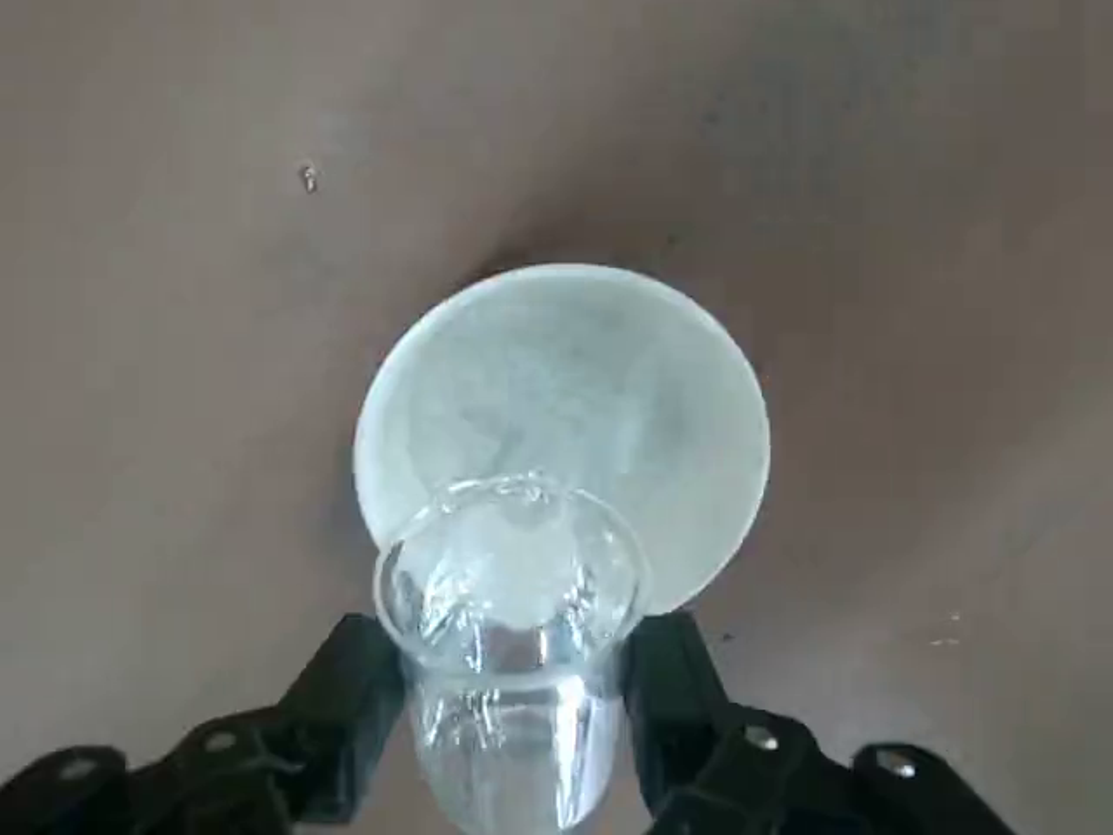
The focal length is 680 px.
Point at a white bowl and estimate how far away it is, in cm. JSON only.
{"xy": [588, 374], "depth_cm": 22.2}
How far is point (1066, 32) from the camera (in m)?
0.204
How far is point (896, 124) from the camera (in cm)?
21.0
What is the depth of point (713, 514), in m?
0.208
